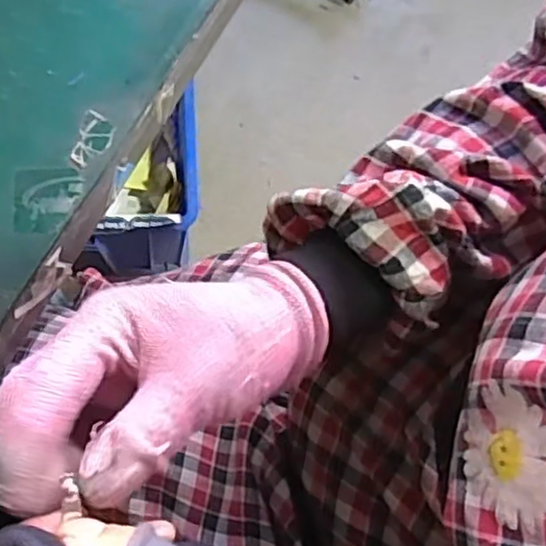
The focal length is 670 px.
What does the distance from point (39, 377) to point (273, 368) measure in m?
0.092

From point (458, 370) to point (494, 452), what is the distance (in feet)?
0.325

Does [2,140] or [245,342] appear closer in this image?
[245,342]

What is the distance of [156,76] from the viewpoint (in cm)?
34.5

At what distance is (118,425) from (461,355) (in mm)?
201

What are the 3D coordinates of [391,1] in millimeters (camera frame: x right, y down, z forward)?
(202, -487, 1251)

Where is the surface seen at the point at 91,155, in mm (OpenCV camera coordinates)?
(-93, -59, 328)

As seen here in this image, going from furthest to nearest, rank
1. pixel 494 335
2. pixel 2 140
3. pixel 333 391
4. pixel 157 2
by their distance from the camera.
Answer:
pixel 333 391
pixel 157 2
pixel 2 140
pixel 494 335

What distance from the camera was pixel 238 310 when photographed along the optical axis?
0.272 metres

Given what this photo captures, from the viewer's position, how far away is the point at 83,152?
328 millimetres

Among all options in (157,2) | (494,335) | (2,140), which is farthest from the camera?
(157,2)

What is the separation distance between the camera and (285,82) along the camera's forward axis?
113.4 centimetres

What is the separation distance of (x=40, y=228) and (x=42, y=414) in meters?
0.114

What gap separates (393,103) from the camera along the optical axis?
1.165 m

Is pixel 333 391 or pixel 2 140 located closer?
pixel 2 140

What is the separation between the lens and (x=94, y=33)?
0.347 m

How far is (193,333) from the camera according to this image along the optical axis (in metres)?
0.259

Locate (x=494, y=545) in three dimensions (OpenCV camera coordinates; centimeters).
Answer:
(7.7, 9.8, 25.6)

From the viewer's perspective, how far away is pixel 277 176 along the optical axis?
1.090 meters

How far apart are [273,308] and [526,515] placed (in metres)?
0.116

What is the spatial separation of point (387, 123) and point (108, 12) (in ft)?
2.846

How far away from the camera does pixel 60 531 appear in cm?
22.6

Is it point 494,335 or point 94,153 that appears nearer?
point 494,335
